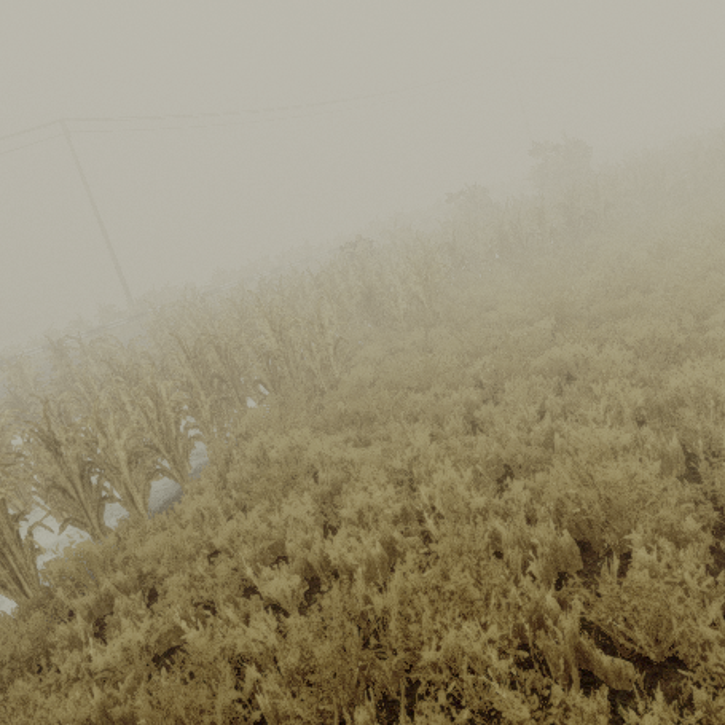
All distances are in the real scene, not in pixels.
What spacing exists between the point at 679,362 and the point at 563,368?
150 centimetres

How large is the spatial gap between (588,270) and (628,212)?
23.5ft

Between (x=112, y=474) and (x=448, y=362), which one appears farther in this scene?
(x=448, y=362)

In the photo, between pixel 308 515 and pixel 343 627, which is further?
pixel 308 515

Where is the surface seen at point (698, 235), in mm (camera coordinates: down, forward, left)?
(-2784, 10932, -7220)

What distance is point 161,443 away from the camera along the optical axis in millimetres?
7396

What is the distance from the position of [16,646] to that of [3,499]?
1820 millimetres

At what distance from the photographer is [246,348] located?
9.85m

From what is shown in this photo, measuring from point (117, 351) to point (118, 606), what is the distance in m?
9.98

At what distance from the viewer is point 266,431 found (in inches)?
297

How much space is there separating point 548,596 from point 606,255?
31.2 feet

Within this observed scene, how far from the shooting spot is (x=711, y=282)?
813 centimetres

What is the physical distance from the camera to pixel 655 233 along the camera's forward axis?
14.3 meters

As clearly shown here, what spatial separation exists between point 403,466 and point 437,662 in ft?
7.89

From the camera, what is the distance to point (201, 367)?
30.8 ft

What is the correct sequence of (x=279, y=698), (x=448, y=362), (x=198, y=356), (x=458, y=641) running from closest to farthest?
(x=458, y=641) < (x=279, y=698) < (x=448, y=362) < (x=198, y=356)

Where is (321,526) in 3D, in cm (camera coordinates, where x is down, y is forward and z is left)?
(169, 552, 44)

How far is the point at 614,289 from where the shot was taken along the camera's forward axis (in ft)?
31.6

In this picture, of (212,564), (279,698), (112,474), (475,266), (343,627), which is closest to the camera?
(279,698)

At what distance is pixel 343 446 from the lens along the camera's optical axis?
6.76 meters

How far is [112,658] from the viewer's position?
415cm

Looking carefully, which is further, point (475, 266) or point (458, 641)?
point (475, 266)

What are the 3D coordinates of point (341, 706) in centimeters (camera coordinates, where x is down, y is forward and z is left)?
(224, 356, 14)
